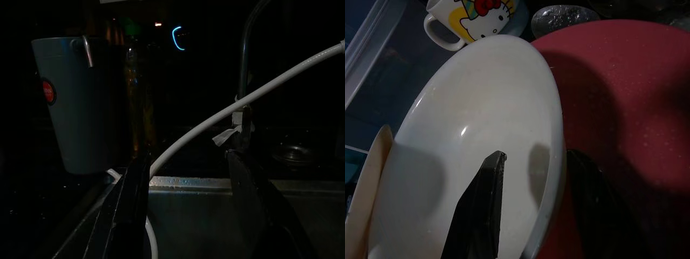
Q1. Do you think pixel (531, 191) or the white bowl near (480, 102) is closer to the camera? Use a full sentence.
A1. Depth-wise, of pixel (531, 191) and the white bowl near (480, 102), the nearer is pixel (531, 191).

Q2. Depth of pixel (678, 69) from the viewer? Use a full sentence.
A2. In this image, the depth of pixel (678, 69) is roughly 4.1 inches.

Q3. From the camera, how far is pixel (499, 8)? Use a full sentence.
A3. The camera depth at pixel (499, 8) is 8.6 inches.

Q4. which is deeper pixel (443, 172) or pixel (476, 38)
Use a full sentence.
A4. Given pixel (443, 172) and pixel (476, 38), the farther one from the lens is pixel (476, 38).

Q5. Depth of pixel (410, 165) from the viewer? Use a full sentence.
A5. Pixel (410, 165) has a depth from the camera of 7.3 inches.

Q6. Report the depth value at pixel (376, 244). Use a full sentence.
A6. Pixel (376, 244) lies at roughly 5.9 inches from the camera.

Q7. Give the 3D distance separating pixel (410, 165) and pixel (476, 38). Use a full sentence.
A7. The distance of pixel (410, 165) from pixel (476, 38) is about 5.6 inches.

